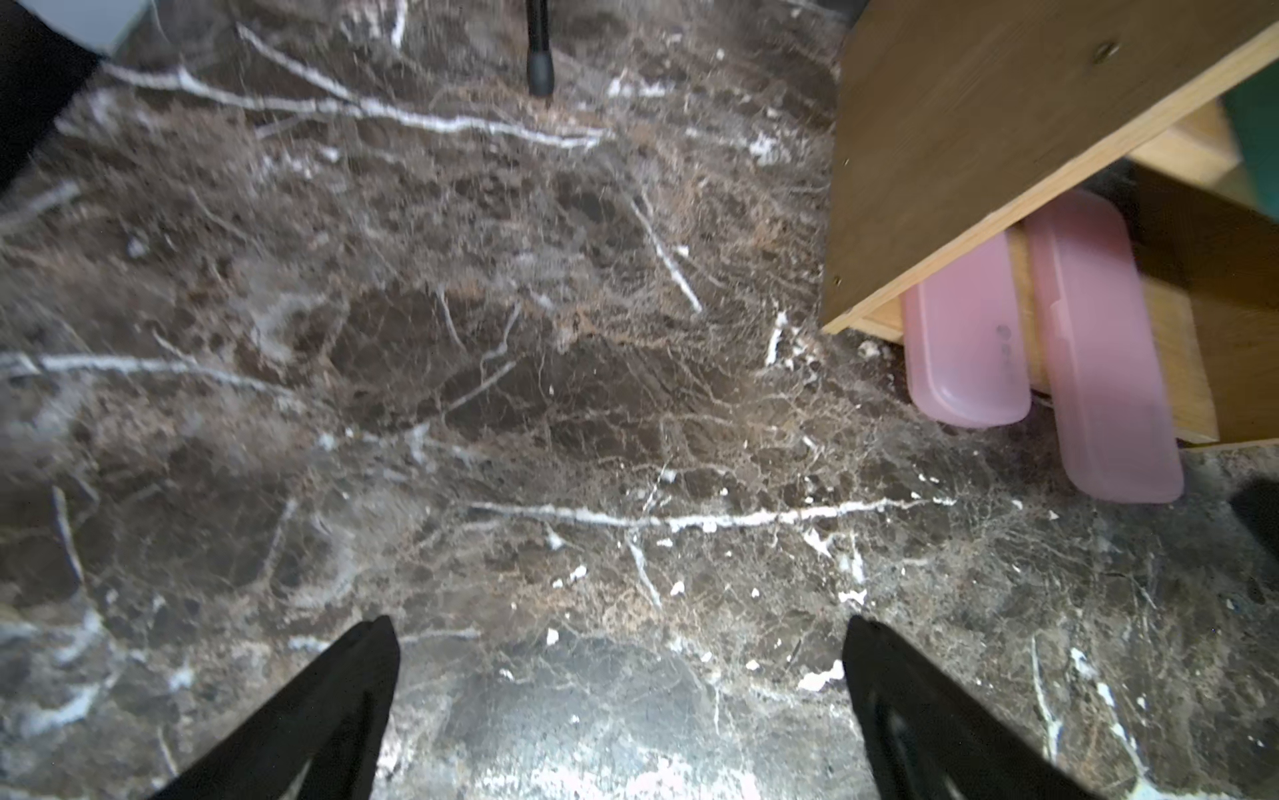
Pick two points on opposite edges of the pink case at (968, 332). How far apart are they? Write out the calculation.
Physical span ≈ 7.7 cm
Opposite edges: (903, 342), (1019, 326)
Apparent span = √((1019 − 903)² + (342 − 326)²) = 117 px
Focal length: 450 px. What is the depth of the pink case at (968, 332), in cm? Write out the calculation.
Distance = focal length × physical span / apparent span = 450 × 7.7 / 117 = 29.6 cm
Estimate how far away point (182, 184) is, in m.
0.246
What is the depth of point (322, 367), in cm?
23.6
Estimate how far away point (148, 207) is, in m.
0.239
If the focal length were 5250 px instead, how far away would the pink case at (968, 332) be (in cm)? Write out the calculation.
Distance = focal length × physical span / apparent span = 5250 × 7.7 / 117 = 345.5 cm
